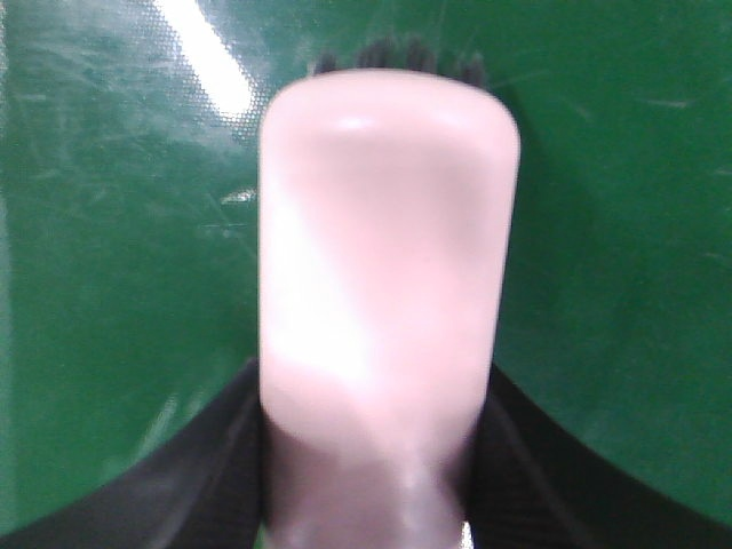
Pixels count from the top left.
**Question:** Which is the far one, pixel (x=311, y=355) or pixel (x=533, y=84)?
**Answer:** pixel (x=533, y=84)

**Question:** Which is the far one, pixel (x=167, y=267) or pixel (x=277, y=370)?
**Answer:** pixel (x=167, y=267)

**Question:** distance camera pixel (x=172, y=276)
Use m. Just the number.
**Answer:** 0.162

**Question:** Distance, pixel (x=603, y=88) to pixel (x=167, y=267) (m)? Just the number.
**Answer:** 0.125

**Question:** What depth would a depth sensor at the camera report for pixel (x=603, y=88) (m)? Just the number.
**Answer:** 0.143

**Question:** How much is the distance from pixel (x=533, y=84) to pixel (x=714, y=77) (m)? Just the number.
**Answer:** 0.044

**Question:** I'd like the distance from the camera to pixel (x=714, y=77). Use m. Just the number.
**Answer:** 0.141

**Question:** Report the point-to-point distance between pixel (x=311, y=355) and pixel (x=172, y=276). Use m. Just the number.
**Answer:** 0.078

